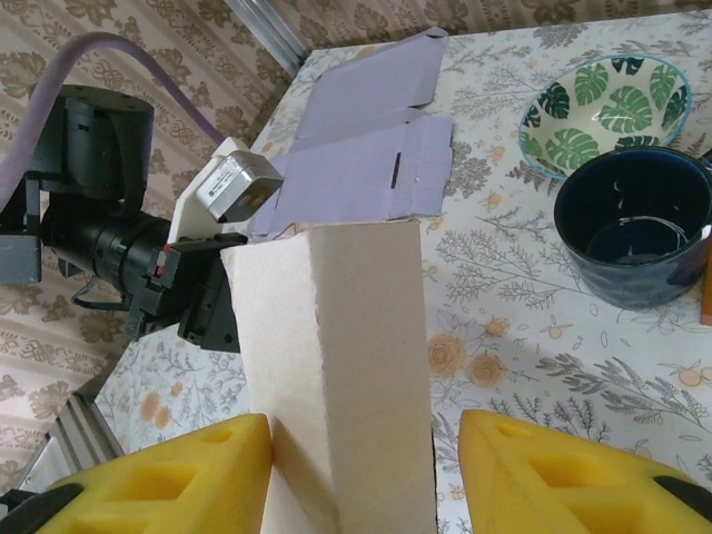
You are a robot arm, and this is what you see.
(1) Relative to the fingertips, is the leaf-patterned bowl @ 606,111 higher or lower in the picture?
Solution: higher
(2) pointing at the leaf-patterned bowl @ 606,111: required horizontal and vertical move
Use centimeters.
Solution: right by 22 / up by 3
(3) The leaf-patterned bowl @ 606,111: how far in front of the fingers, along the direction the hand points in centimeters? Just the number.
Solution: 34
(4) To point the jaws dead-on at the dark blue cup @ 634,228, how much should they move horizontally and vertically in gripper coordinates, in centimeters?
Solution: right by 22 / down by 4
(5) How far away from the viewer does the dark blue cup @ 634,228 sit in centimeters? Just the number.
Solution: 34
